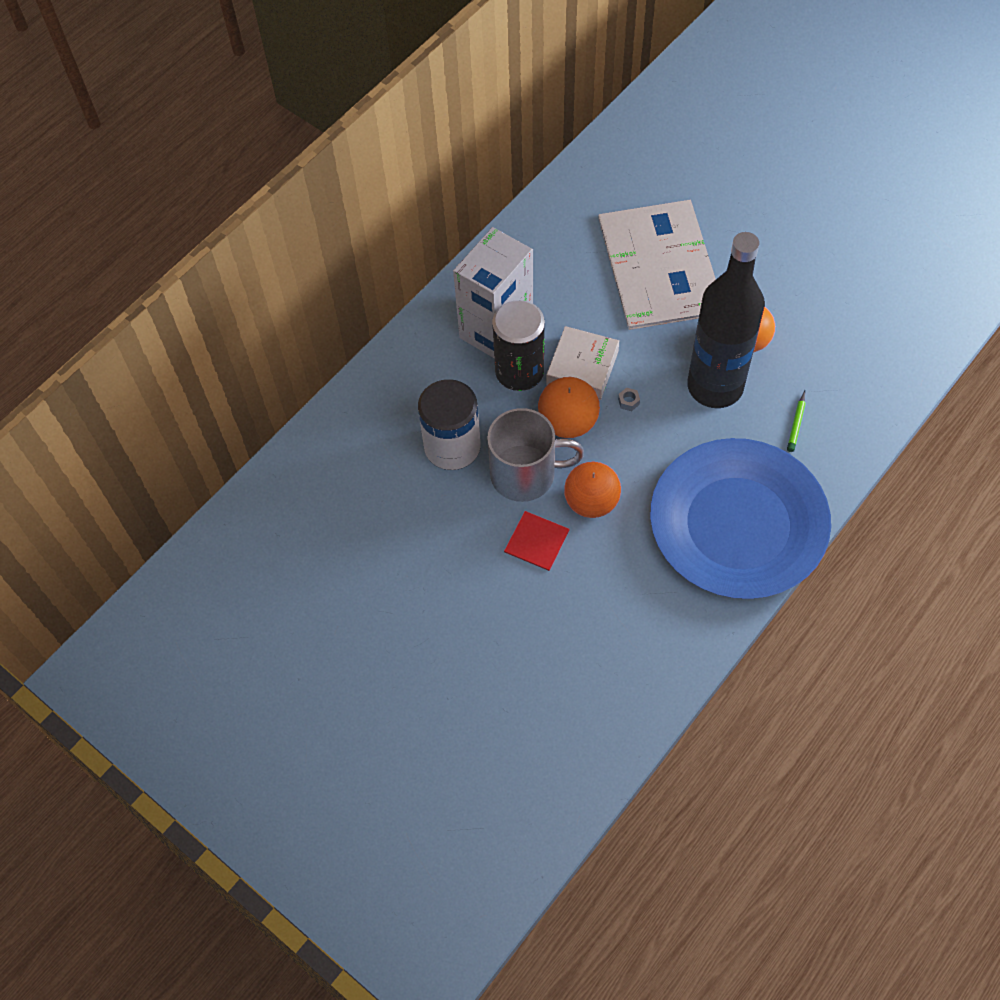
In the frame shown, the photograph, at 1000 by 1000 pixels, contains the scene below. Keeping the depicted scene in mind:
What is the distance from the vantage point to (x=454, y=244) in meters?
2.30

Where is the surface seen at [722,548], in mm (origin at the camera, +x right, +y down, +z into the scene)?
(278, 61, 1688)

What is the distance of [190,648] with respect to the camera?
5.413 feet

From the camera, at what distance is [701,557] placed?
1.68 m

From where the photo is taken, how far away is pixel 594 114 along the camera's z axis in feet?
8.04

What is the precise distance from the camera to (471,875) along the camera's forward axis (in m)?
1.51

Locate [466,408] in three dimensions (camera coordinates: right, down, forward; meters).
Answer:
(-0.041, -0.113, 1.669)

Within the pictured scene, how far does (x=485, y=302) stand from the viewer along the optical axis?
172.7 centimetres

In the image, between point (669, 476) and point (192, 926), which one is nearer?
point (669, 476)

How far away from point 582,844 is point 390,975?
10.02 inches

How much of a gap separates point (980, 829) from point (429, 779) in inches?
46.37

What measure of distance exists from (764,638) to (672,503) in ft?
2.74

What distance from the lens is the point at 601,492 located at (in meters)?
1.67

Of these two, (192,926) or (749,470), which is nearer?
(749,470)

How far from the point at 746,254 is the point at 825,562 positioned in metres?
1.12

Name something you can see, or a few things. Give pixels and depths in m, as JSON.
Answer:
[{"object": "plate", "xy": [740, 518], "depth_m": 1.707}, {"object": "tile", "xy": [537, 540], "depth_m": 1.699}]

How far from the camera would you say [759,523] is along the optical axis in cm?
170.3

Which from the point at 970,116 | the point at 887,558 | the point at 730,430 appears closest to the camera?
the point at 730,430
